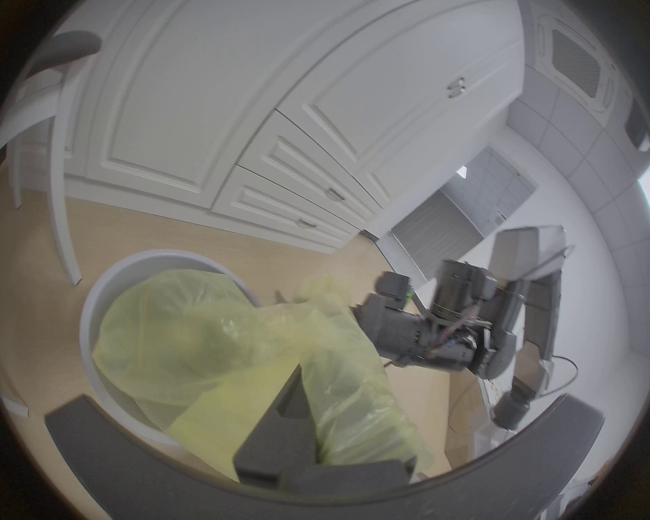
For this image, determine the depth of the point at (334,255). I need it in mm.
~1223 mm
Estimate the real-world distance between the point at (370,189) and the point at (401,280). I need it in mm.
~684 mm
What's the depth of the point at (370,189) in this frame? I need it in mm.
~767 mm
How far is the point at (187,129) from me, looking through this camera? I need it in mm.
~280 mm
